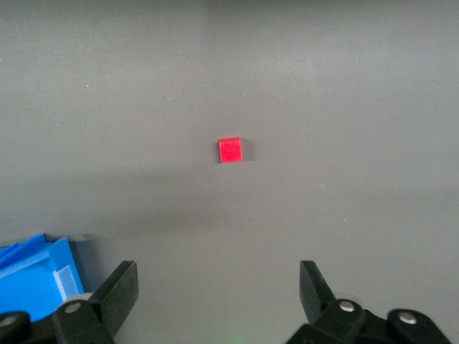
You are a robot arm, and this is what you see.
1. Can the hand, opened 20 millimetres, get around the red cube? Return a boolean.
False
